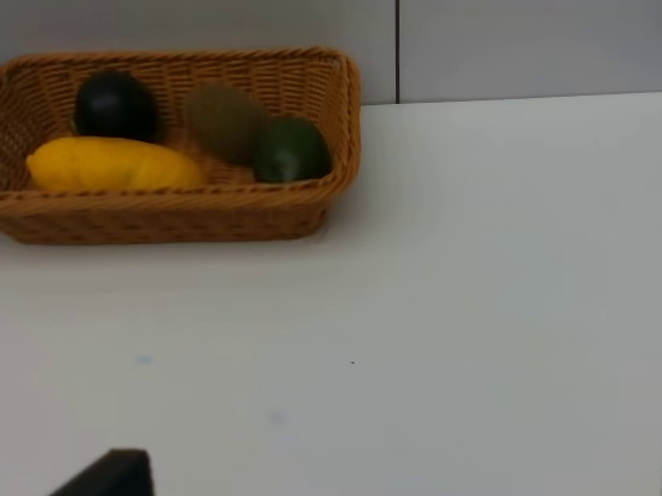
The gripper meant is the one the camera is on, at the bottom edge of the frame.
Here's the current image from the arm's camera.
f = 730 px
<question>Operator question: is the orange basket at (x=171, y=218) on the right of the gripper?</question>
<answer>no</answer>
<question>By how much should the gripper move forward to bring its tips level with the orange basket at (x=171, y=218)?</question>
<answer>0.367 m</answer>
